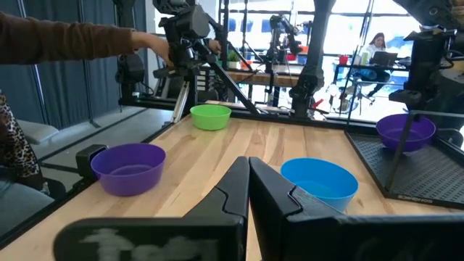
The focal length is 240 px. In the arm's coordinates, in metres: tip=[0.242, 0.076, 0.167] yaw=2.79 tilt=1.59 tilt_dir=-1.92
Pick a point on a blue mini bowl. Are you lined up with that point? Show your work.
Blue mini bowl: at (326, 180)
Spot straight below the gripper: below the picture
Error right in the picture ≈ 0.159 m
Error up in the picture ≈ 0.266 m
Picture right, in the arm's axes = (cos(yaw), sin(yaw)) = (cos(2.79), sin(2.79)) = (-0.939, 0.344)
Picture up, in the arm's axes = (-sin(yaw), cos(yaw)) = (-0.344, -0.939)
Move = error right × picture right + error up × picture up = 0.159 × (-0.939, 0.344) + 0.266 × (-0.344, -0.939) = (-0.241, -0.195) m
New position = tip + move = (0.242, 0.076) + (-0.241, -0.195) = (0.001, -0.119) m
Length of the move = √((-0.241)² + (-0.195)²) = 0.310 m
Lined up (within 0.02 m)? 0.310 ≥ 0.02, so no
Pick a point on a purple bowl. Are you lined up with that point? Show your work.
Purple bowl: at (127, 165)
Spot straight below the gripper: below the picture
Error right in the picture ≈ -0.208 m
Error up in the picture ≈ 0.303 m
Picture right, in the arm's axes = (cos(yaw), sin(yaw)) = (cos(2.79), sin(2.79)) = (-0.939, 0.344)
Picture up, in the arm's axes = (-sin(yaw), cos(yaw)) = (-0.344, -0.939)
Move = error right × picture right + error up × picture up = -0.208 × (-0.939, 0.344) + 0.303 × (-0.344, -0.939) = (0.091, -0.356) m
New position = tip + move = (0.242, 0.076) + (0.091, -0.356) = (0.333, -0.280) m
Length of the move = √(0.091² + (-0.356)²) = 0.367 m
Lined up (within 0.02 m)? 0.367 ≥ 0.02, so no
